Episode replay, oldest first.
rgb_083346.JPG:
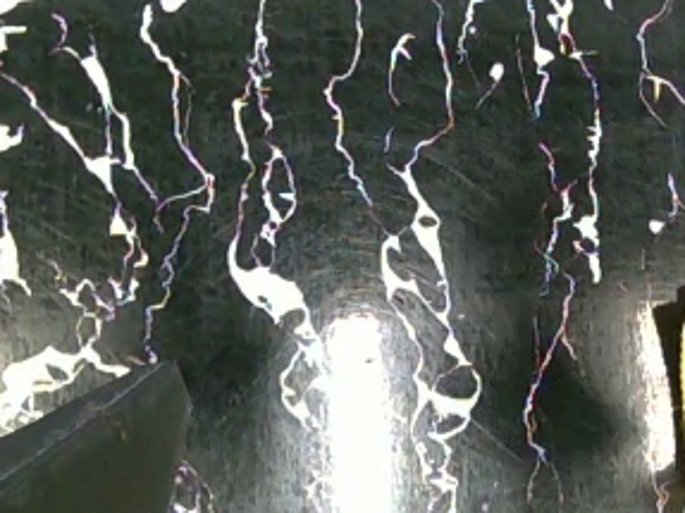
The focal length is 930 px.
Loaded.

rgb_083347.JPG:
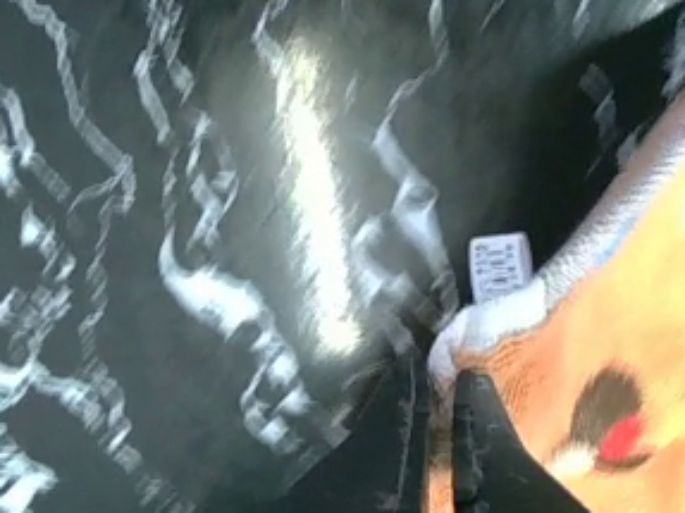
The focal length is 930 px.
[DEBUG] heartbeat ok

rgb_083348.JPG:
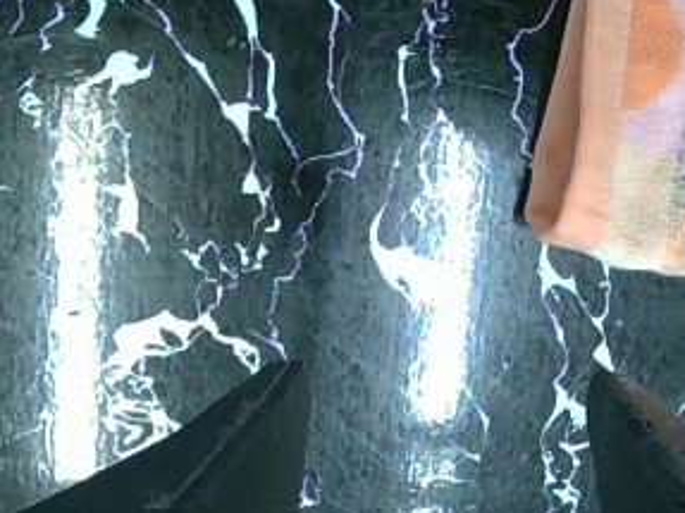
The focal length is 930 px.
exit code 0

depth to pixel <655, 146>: 0.272 meters
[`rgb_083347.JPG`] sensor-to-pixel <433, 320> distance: 0.263 meters
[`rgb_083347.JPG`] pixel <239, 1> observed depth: 0.245 meters
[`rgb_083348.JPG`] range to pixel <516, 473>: 0.308 meters
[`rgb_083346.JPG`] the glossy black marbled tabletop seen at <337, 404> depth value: 0.337 meters
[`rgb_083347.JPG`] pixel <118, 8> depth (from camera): 0.251 meters
